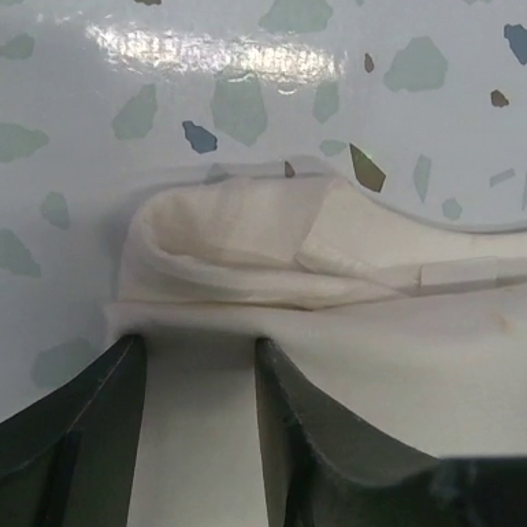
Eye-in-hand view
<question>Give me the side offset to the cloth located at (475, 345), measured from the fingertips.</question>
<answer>9.0 cm to the right</answer>
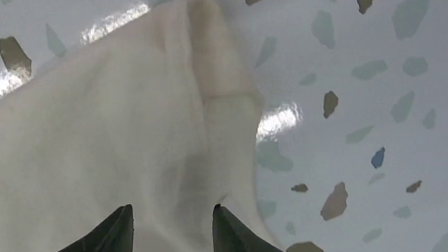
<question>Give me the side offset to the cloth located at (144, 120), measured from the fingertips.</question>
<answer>1.3 cm to the left</answer>
